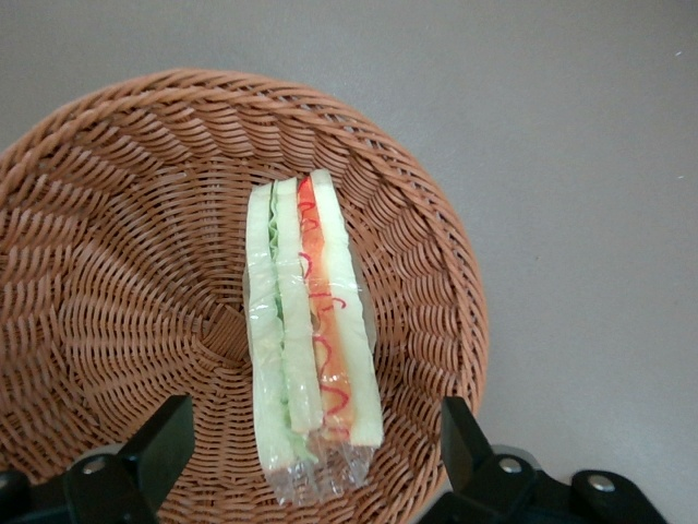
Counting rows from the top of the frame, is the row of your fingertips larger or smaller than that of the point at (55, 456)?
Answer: Smaller.
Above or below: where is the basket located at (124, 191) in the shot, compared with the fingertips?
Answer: Above.
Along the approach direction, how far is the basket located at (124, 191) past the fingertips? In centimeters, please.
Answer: 10.2 cm.
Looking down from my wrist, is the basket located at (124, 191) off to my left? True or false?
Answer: True.
